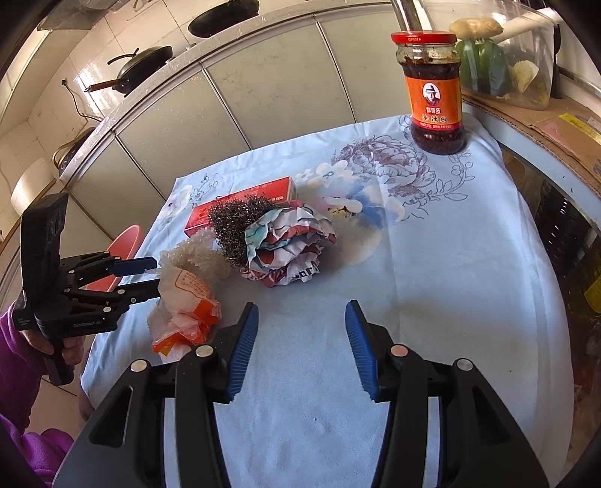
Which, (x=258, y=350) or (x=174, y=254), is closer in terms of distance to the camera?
(x=258, y=350)

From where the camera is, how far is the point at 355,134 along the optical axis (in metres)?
0.272

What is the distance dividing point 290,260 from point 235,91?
70.8cm

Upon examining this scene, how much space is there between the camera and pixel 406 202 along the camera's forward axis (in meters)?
0.187

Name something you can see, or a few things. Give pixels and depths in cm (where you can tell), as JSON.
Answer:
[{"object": "bag", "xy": [188, 300], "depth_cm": 16.1}, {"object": "red lid", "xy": [424, 39]}, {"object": "crumpled paper", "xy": [289, 244], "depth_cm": 15.6}]

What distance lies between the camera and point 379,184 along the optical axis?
0.699 feet

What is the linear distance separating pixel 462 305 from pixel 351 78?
818 mm

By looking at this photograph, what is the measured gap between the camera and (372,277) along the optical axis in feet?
0.516

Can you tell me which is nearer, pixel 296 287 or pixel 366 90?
pixel 296 287

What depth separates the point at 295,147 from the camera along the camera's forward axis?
30.8 centimetres

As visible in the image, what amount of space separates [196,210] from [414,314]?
0.864 ft

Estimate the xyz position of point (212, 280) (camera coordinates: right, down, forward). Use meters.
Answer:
(-0.081, 0.030, 0.201)

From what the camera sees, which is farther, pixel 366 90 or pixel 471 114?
pixel 366 90

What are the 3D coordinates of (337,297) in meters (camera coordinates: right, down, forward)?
(0.026, 0.035, 0.159)

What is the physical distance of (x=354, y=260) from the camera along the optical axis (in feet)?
0.566

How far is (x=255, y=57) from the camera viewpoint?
1.754 feet

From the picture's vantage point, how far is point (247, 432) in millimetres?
114

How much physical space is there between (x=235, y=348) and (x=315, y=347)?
0.073 meters
